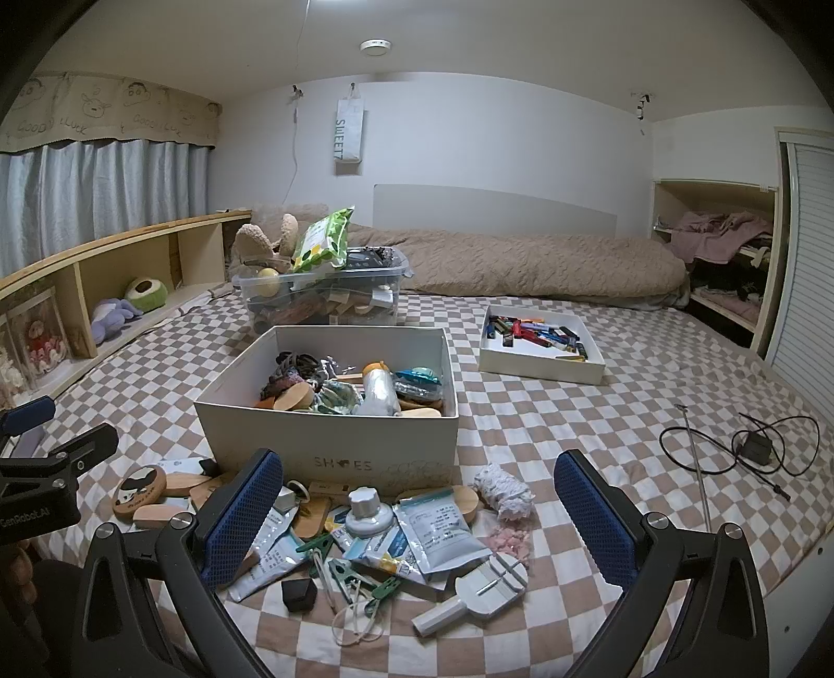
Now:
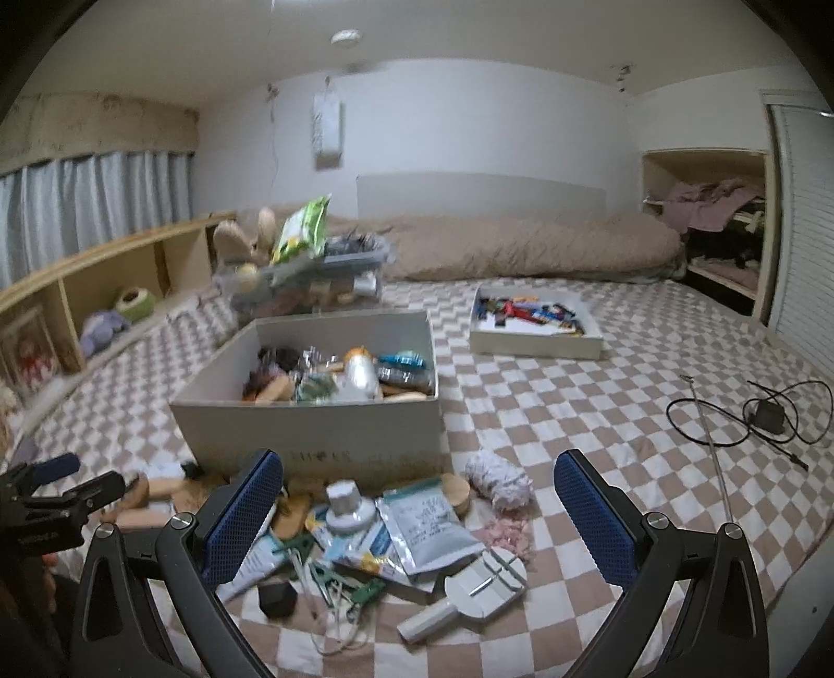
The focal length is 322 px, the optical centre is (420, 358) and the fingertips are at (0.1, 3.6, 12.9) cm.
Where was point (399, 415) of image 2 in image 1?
[417, 430]
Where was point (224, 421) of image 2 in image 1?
[245, 423]
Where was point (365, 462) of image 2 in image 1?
[385, 472]
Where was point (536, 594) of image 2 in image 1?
[534, 596]
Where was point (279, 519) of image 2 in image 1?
[299, 519]
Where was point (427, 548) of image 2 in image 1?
[440, 552]
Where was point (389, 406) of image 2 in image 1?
[408, 421]
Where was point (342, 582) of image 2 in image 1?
[361, 580]
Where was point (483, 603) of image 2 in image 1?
[488, 602]
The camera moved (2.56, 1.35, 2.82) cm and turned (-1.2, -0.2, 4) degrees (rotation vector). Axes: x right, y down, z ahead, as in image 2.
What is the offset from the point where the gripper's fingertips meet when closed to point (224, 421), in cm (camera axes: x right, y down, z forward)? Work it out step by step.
Same point in image 1: (245, 423)
Lens distortion: too large to triangulate
Depth by eye ≈ 28.2 cm
Right of the camera ≈ -20.0 cm
Down from the camera ≈ 6.4 cm
Offset = (right, down, depth) − fingertips = (-20.0, 6.4, 28.2) − (0.1, 3.6, 12.9) = (-20.1, 2.8, 15.3) cm
Between the fingers? no
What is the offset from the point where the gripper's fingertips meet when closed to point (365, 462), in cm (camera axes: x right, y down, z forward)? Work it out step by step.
Same point in image 1: (385, 472)
Lens distortion: small
With the camera's turn undone = (385, 472) rotated by (1.2, 0.2, -4) degrees = (394, 467)
Disparity in x = 394 − 365 = 29 px
Pixels from centre = 394 − 420 = -26 px
Depth = (focal length × move right − pixels from centre × move ahead) / disparity = (322 × 2.56 − (-26) × 2.82) / 29 = (824.32 − (-73.32)) / 29 = 897.64 / 29 = 31.0 cm
Right of the camera ≈ -5.5 cm
Down from the camera ≈ 10.5 cm
Offset = (right, down, depth) − fingertips = (-5.5, 10.5, 31.0) − (0.1, 3.6, 12.9) = (-5.6, 6.9, 18.1) cm
Between the fingers? no
